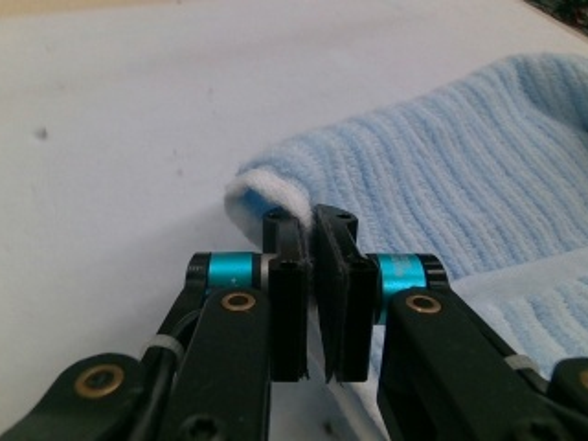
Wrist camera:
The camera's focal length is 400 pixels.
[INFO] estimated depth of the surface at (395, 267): 8.4 centimetres
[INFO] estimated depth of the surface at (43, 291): 12.1 centimetres
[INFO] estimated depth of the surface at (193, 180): 16.7 centimetres
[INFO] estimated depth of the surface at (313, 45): 27.2 centimetres
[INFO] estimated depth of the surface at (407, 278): 8.3 centimetres
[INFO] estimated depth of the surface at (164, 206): 15.5 centimetres
